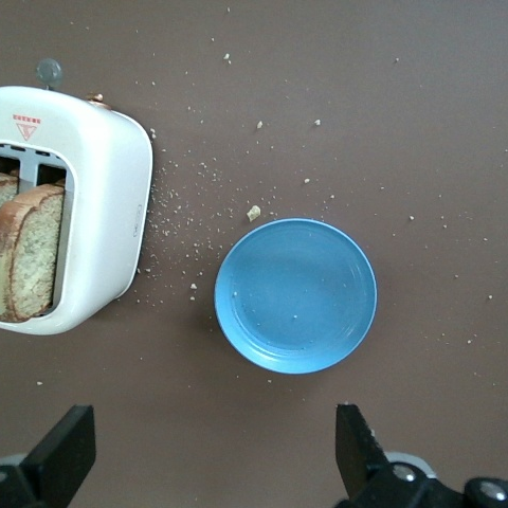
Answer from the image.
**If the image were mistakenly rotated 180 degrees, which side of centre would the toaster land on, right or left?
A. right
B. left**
A.

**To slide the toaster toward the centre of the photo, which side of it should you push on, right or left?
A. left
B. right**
A.

